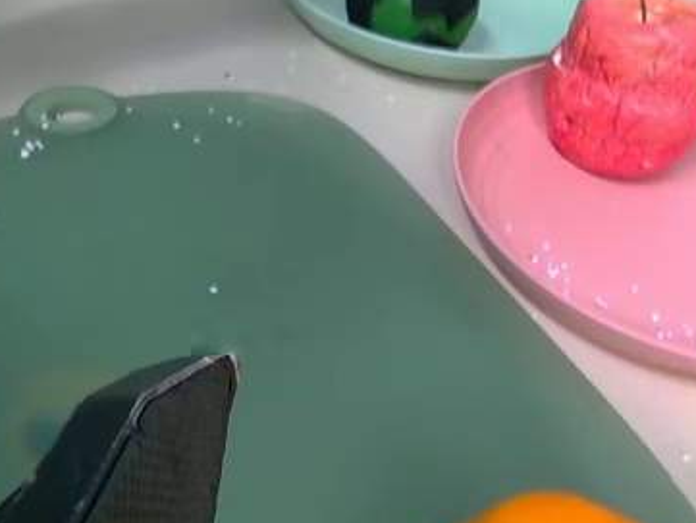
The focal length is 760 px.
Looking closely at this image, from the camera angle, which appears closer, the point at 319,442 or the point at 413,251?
the point at 319,442

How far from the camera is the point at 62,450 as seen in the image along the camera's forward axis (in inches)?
2.79

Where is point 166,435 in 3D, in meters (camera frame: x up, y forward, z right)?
(-0.018, 0.078, -0.018)

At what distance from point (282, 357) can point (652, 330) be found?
13.4 centimetres

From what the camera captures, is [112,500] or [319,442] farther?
[319,442]

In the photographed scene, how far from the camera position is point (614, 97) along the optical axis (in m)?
0.305

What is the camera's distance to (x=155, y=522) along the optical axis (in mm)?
73

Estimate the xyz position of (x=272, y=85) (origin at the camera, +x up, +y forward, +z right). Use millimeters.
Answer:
(82, 373, -35)

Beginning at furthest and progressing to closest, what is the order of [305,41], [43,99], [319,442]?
[305,41], [43,99], [319,442]

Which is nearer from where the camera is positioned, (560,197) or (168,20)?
(560,197)

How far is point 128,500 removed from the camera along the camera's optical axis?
0.225 feet

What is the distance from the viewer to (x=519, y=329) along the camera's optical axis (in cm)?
26.3

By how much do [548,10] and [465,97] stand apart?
11.4 centimetres

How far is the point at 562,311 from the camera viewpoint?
0.868ft

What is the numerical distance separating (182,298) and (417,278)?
0.270 feet

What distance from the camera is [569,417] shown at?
237mm

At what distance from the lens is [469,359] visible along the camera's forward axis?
0.825 ft

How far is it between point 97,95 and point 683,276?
256 mm

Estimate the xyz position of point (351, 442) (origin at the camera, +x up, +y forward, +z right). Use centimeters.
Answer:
(-5.4, 22.5, 0.1)

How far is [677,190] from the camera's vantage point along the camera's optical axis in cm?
33.1

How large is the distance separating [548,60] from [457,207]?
79 mm

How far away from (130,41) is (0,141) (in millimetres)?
103

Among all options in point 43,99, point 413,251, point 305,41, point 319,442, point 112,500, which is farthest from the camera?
point 305,41
